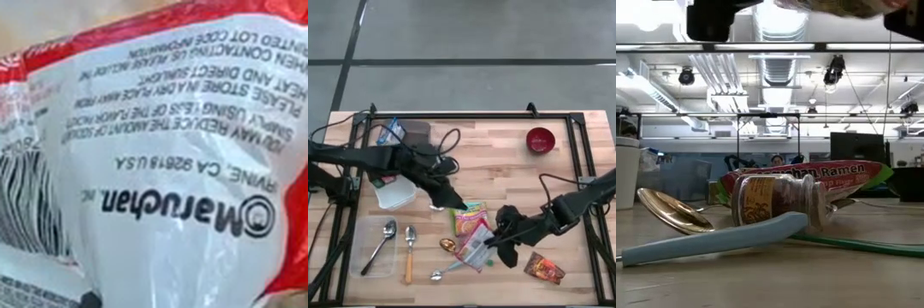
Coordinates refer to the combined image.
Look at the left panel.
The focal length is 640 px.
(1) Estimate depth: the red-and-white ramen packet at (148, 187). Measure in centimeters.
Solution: Roughly 8.0 cm.
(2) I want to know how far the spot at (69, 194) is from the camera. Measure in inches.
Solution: Looks like 3.6 in.
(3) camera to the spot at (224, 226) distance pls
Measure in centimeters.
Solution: Somewhere near 7.6 cm.
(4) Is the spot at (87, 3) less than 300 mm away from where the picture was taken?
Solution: no
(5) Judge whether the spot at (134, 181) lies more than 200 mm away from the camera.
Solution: no
